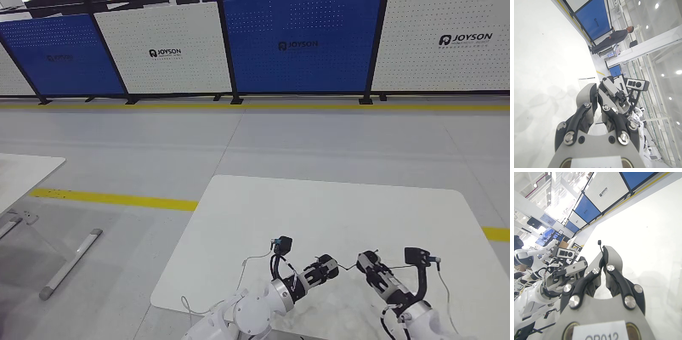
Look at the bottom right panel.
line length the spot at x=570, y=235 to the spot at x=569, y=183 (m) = 3.04
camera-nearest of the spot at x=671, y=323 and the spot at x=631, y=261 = spot at x=671, y=323
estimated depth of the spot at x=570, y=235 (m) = 4.97
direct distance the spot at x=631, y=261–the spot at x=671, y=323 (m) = 0.15
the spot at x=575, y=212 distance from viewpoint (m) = 3.63
